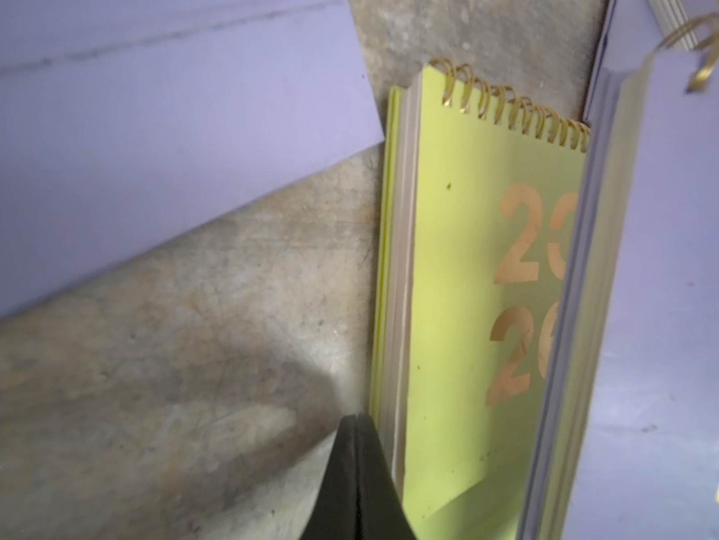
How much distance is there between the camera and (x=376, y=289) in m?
0.100

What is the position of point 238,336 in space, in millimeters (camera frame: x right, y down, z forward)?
(-32, 17, 81)

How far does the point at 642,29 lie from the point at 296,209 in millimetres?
224

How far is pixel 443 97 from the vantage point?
8.7 cm

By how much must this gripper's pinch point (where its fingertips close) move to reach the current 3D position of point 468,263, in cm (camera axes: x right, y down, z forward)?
(3.6, -5.1, 0.4)

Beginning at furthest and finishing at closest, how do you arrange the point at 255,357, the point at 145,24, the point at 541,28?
the point at 541,28
the point at 255,357
the point at 145,24

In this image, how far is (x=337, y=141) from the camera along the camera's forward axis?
84mm

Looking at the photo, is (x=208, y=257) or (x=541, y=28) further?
(x=541, y=28)

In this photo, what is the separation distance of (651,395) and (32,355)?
0.141 meters

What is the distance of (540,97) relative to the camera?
0.435 ft

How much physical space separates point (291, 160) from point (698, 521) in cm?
15.0

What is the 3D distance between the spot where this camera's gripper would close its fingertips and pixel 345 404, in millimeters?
10

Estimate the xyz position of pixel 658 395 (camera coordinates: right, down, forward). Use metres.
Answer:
(0.075, 0.029, 0.077)

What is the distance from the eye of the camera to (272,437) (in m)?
0.090

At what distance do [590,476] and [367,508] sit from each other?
6.4 centimetres

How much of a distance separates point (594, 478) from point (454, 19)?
0.457 ft

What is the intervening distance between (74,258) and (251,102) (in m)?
0.049

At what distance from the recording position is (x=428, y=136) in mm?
86

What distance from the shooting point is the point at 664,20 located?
170mm

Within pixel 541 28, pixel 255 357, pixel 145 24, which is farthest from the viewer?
pixel 541 28

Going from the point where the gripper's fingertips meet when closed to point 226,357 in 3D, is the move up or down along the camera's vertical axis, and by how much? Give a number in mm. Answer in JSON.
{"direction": "up", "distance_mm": 27}

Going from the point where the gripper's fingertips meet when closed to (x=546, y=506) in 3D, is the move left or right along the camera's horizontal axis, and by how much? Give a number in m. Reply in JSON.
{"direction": "right", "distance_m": 0.056}

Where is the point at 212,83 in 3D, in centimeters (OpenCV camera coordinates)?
(-3.3, -4.0, 6.8)

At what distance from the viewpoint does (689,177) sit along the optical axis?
0.068 meters

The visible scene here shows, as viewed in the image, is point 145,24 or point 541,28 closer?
point 145,24

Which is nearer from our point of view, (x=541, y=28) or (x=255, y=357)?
(x=255, y=357)

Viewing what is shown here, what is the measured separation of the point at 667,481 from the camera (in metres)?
0.084
